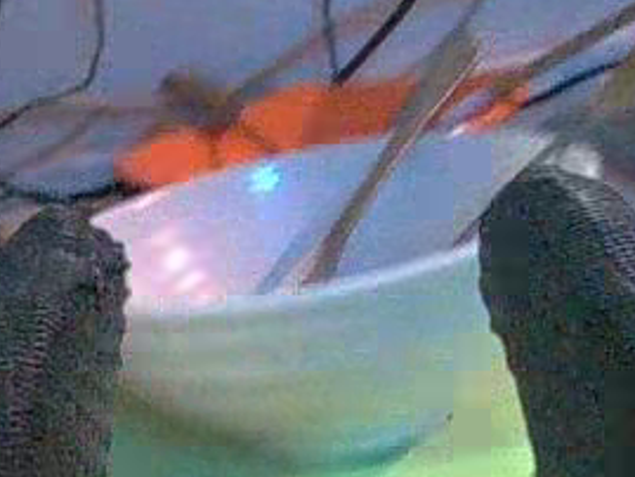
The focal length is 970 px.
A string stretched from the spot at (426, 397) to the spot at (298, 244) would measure 9.5 cm.
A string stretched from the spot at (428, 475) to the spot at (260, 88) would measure 44.3 cm.
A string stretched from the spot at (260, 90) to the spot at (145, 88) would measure 7.8 cm.
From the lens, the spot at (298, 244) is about 31.3 cm away.
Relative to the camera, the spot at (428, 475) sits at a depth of 22.2 cm.
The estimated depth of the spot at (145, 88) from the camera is 63.3 cm.
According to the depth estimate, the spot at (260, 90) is 63.3 cm from the camera.
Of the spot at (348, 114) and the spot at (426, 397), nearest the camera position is the spot at (426, 397).
